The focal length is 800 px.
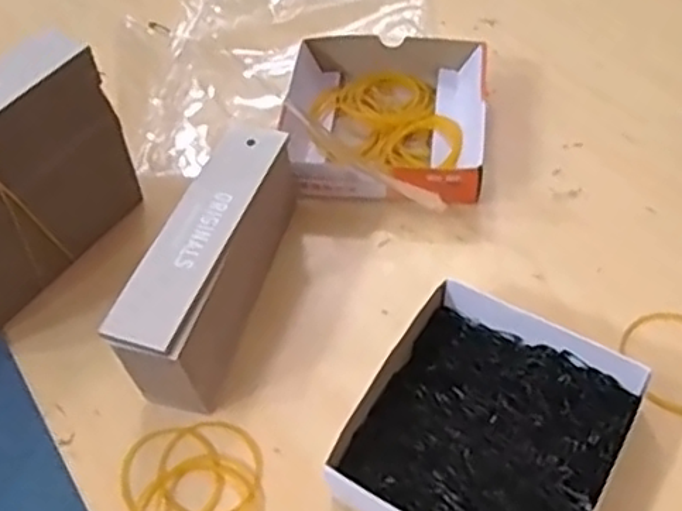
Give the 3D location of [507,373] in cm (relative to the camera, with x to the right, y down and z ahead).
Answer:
(7.2, 5.1, 35.0)

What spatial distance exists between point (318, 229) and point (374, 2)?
0.606ft

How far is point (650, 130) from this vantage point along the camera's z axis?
44.4 cm

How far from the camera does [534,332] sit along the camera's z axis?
0.355 metres

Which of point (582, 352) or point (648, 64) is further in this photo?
point (648, 64)

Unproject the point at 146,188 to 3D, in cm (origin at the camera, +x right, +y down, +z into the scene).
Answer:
(-10.8, -3.7, 44.6)

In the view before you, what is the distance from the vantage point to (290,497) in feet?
1.100

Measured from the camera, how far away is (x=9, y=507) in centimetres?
110.5

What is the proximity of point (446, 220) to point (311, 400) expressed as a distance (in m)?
0.119

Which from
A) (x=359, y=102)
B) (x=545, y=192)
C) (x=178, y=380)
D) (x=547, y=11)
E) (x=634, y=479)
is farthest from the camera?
(x=547, y=11)

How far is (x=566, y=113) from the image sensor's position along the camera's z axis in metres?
0.455

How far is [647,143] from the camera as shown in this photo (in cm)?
43.8

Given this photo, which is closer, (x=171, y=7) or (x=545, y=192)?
(x=545, y=192)

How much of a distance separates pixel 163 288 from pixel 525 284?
6.74 inches

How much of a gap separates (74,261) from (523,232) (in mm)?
231

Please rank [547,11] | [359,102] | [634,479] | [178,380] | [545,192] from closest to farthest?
1. [634,479]
2. [178,380]
3. [545,192]
4. [359,102]
5. [547,11]

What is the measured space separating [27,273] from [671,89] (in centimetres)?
36.7

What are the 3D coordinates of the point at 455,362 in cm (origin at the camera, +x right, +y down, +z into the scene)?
(5.1, 4.7, 35.6)

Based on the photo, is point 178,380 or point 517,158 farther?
point 517,158

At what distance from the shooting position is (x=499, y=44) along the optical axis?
494 mm

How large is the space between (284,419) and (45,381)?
0.116 metres

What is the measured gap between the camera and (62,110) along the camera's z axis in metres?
0.360

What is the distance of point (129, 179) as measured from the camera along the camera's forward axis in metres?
0.422
